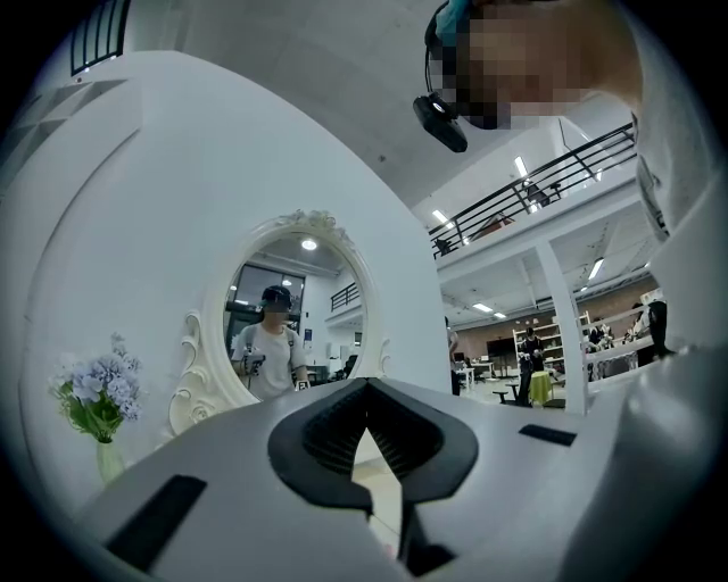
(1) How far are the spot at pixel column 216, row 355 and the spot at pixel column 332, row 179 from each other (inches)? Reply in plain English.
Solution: The 3D distance between the spot at pixel column 216, row 355 and the spot at pixel column 332, row 179 comes to 35.1 inches.
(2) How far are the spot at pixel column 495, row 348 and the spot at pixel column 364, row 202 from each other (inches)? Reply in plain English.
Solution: The 3D distance between the spot at pixel column 495, row 348 and the spot at pixel column 364, row 202 comes to 306.4 inches.
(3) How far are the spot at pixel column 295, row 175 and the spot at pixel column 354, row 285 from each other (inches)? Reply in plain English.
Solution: The 3D distance between the spot at pixel column 295, row 175 and the spot at pixel column 354, row 285 comes to 21.3 inches.
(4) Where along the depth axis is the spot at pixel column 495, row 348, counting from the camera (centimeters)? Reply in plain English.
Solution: The range from the camera to the spot at pixel column 495, row 348 is 584.6 centimeters.
